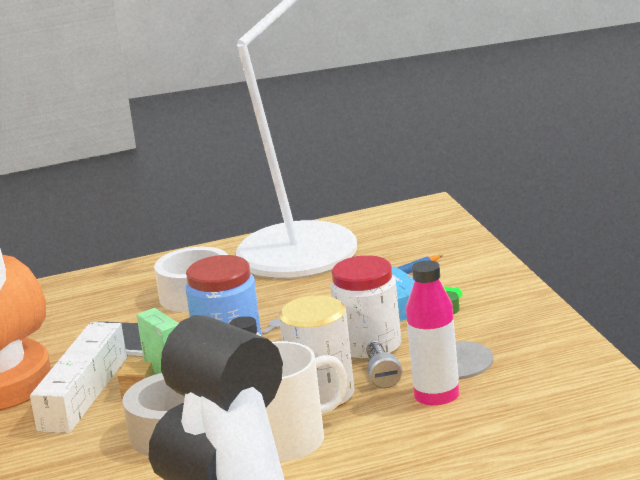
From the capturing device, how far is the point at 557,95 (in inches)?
196.34

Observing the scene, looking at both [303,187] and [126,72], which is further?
[126,72]

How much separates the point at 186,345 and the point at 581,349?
0.643 metres

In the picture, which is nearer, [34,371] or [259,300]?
[34,371]

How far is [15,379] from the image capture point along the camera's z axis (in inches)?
79.03

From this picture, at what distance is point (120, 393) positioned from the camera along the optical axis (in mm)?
2003

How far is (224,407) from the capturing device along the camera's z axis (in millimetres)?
1487

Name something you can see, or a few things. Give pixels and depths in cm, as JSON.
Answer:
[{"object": "bolt", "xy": [382, 366], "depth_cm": 195.3}, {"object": "bottle", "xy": [431, 337], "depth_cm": 188.5}]

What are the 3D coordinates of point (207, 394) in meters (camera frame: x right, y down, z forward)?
(-0.096, 0.132, 1.496)

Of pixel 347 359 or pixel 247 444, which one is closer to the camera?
pixel 247 444

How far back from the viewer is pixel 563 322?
2.071m

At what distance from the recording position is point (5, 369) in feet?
6.647

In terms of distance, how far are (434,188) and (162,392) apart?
2553mm

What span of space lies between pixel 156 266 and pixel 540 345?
514mm

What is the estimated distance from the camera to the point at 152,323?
6.545ft

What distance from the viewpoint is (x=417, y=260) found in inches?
88.48

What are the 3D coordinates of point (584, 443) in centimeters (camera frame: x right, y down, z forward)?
(27.4, 21.1, 181.2)

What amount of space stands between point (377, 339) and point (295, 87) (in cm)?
333.5
